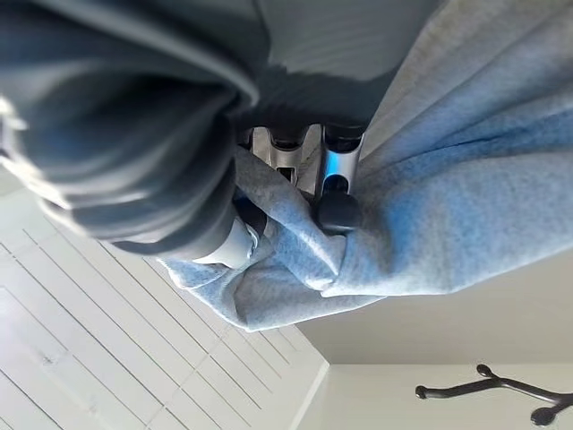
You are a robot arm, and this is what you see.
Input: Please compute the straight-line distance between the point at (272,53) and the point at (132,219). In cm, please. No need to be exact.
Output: 5
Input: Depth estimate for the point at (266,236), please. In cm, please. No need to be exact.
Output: 11
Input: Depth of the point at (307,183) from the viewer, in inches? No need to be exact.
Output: 5
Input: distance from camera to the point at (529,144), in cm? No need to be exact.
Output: 11
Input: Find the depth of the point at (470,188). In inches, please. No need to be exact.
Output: 4
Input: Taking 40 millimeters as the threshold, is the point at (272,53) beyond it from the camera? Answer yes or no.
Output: Yes
